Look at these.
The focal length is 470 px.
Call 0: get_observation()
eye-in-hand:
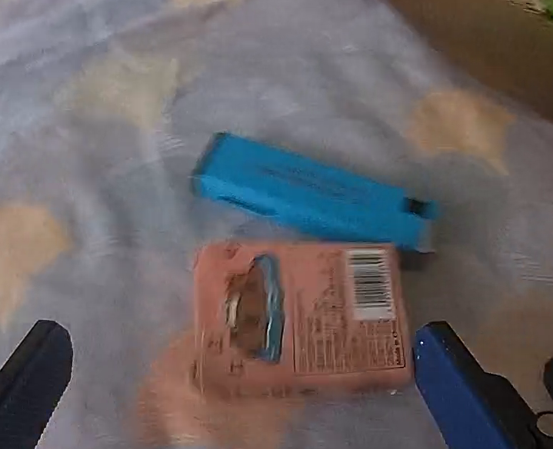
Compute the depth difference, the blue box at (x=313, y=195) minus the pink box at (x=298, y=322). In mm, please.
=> approximately 32 mm
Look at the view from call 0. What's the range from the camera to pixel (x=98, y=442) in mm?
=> approximately 113 mm
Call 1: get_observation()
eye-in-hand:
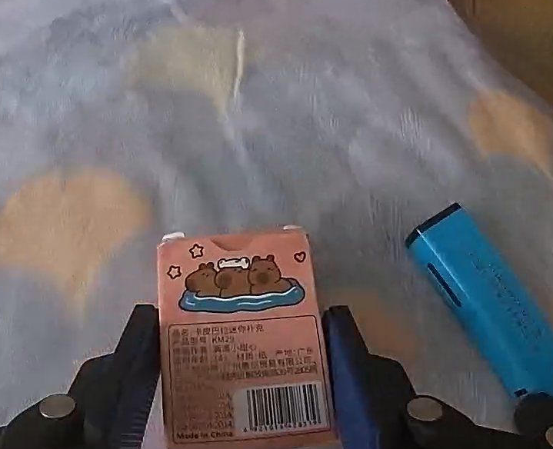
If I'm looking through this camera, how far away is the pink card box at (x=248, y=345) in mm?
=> approximately 100 mm
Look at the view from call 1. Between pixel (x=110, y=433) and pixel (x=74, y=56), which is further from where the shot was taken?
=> pixel (x=74, y=56)
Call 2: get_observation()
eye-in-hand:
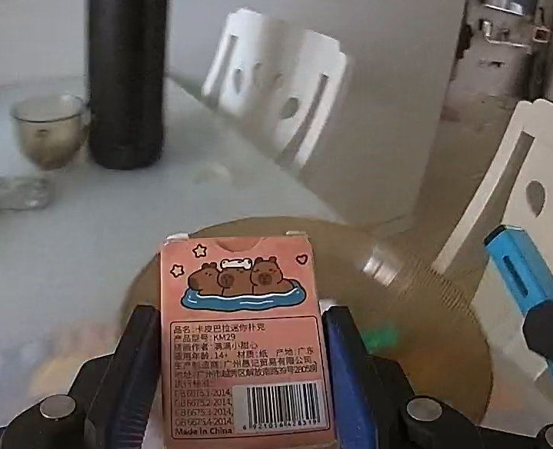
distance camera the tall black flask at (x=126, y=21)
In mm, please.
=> approximately 490 mm
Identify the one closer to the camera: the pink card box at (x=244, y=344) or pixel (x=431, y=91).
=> the pink card box at (x=244, y=344)
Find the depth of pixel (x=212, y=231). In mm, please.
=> approximately 397 mm
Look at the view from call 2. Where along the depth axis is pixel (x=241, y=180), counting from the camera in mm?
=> approximately 635 mm
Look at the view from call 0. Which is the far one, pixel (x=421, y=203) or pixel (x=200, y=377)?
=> pixel (x=421, y=203)
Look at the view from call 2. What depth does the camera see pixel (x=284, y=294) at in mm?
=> approximately 109 mm
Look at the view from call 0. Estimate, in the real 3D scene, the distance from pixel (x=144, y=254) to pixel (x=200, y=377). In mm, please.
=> approximately 50 mm
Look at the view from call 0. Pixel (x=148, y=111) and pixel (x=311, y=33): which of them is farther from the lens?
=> pixel (x=311, y=33)
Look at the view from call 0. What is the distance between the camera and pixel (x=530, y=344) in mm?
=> approximately 138 mm
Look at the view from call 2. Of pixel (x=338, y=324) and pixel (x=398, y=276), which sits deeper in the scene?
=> pixel (x=398, y=276)
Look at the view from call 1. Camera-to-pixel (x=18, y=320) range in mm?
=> approximately 120 mm
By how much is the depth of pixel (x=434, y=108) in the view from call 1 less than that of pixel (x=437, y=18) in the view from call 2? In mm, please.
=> 1262 mm
